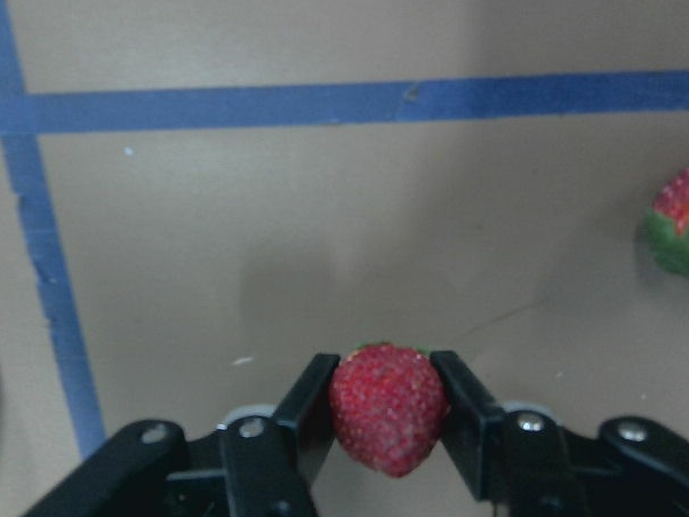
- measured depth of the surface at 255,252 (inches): 5.7
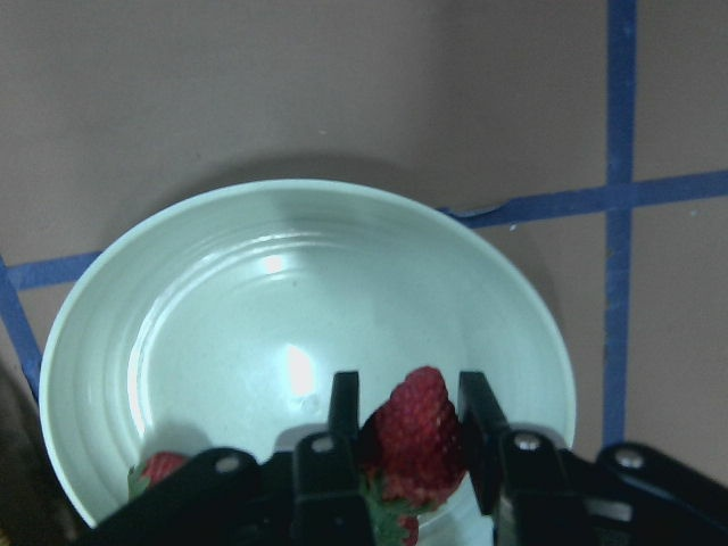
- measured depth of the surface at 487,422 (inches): 4.8
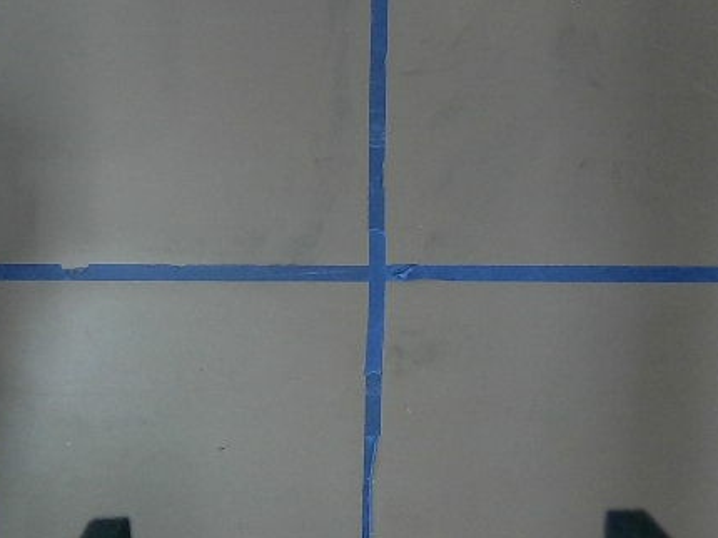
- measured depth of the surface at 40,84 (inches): 17.3
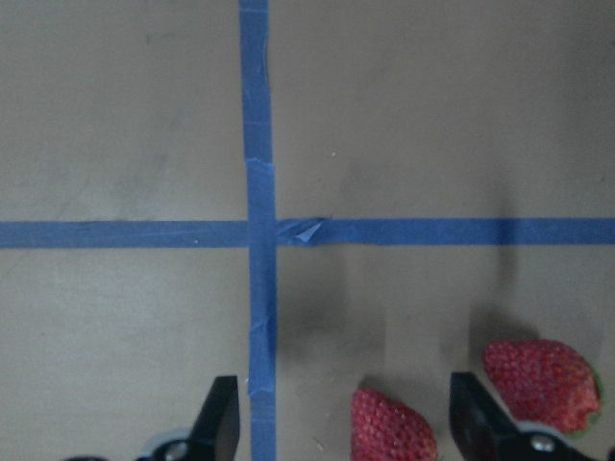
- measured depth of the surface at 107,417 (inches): 6.8
